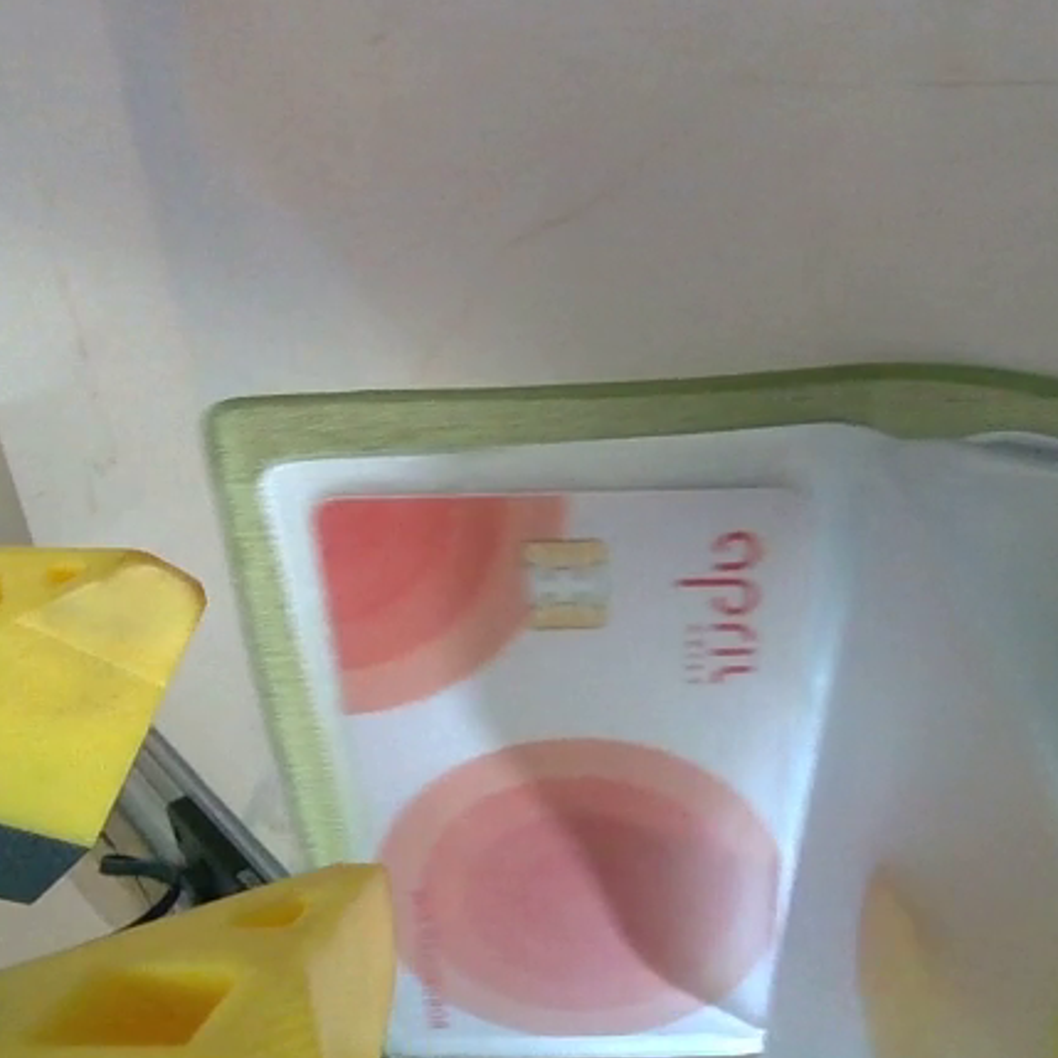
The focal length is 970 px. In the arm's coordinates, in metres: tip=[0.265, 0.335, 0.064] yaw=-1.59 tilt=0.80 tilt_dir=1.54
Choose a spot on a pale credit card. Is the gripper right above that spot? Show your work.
Pale credit card: pixel (573, 760)
Where the gripper would land: (834, 758)
Offset right in the image ≈ -0.024 m
Offset up in the image ≈ -0.002 m
Image right, in the arm's axes = (cos(yaw), sin(yaw)) = (cos(-1.59), sin(-1.59)) = (-0.019, -1.000)
Image up, in the arm's axes = (-sin(yaw), cos(yaw)) = (1.000, -0.019)
Move = offset right * image right + offset up * image up = -0.024 * (-0.019, -1.000) + (-0.002) * (1.000, -0.019) = (-0.002, 0.024) m
Goal = tip + move = (0.265, 0.335) + (-0.002, 0.024) = (0.263, 0.359) m
Distance to move = sqrt((-0.002)^2 + 0.024^2) = 0.024 m
Lined up (within 0.02 m)? 0.024 >= 0.02, so no
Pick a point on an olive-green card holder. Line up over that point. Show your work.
Olive-green card holder: pixel (279, 639)
Where the gripper would land: (834, 758)
Offset right in the image ≈ -0.047 m
Offset up in the image ≈ 0.014 m
Image right, in the arm's axes = (cos(yaw), sin(yaw)) = (cos(-1.59), sin(-1.59)) = (-0.019, -1.000)
Image up, in the arm's axes = (-sin(yaw), cos(yaw)) = (1.000, -0.019)
Move = offset right * image right + offset up * image up = -0.047 * (-0.019, -1.000) + 0.014 * (1.000, -0.019) = (0.015, 0.047) m
Goal = tip + move = (0.265, 0.335) + (0.015, 0.047) = (0.280, 0.382) m
Distance to move = sqrt(0.015^2 + 0.047^2) = 0.049 m
Lined up already (within 0.02 m)? 0.049 >= 0.02, so no
